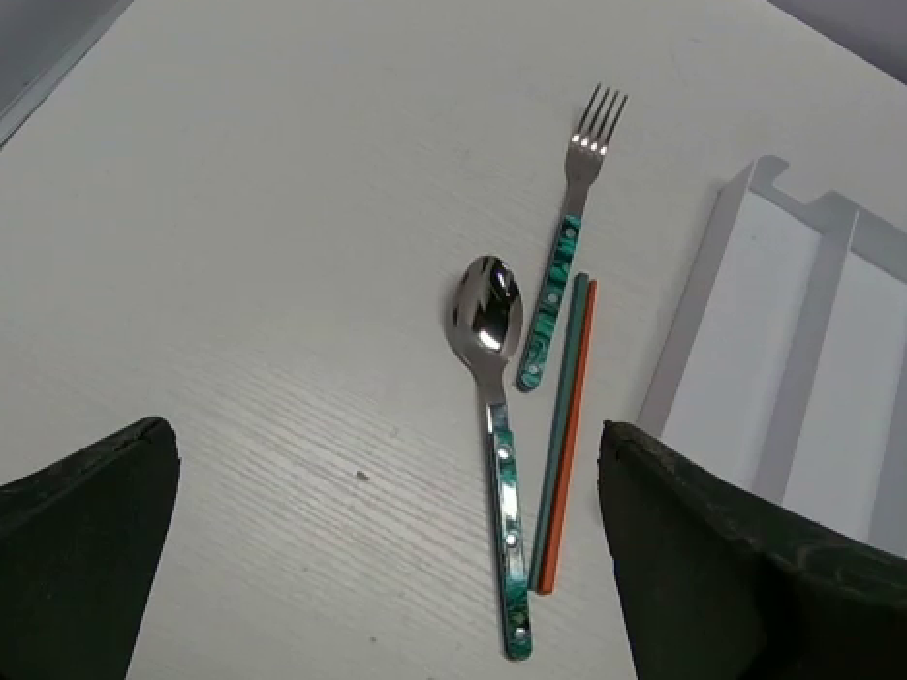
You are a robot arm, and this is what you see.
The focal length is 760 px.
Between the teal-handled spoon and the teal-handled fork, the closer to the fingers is the teal-handled spoon.
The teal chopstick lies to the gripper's right.
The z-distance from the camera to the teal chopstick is 42.6 centimeters.
